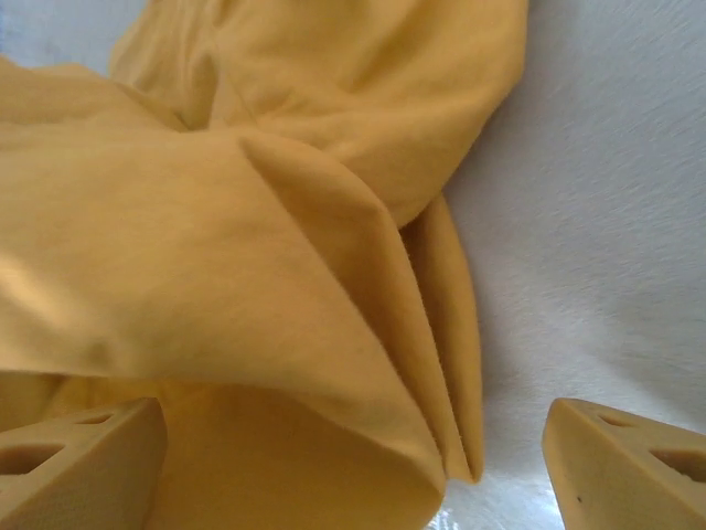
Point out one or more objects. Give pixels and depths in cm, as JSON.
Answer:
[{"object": "cloth", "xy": [276, 221], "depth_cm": 8.9}]

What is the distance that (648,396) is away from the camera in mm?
103

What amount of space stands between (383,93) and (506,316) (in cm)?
7.3

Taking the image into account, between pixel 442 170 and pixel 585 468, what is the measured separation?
7.6 centimetres

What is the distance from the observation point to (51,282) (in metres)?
0.075

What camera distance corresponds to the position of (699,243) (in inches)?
3.74

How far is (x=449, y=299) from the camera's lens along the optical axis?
0.126m

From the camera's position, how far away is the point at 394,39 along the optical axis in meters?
0.123

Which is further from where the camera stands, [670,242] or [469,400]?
[469,400]

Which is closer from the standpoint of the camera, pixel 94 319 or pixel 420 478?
pixel 94 319

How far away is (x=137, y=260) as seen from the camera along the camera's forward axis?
77mm

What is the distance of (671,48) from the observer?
9.7 cm

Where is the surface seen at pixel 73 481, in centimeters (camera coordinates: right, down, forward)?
(-4.1, 3.3, 6.4)

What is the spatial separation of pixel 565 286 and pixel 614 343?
0.018 meters

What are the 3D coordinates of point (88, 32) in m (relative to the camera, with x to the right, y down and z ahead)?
(-0.192, -0.169, 0.317)

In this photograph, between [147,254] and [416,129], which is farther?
[416,129]

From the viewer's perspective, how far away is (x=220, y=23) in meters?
0.160

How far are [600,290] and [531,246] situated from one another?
0.020 m
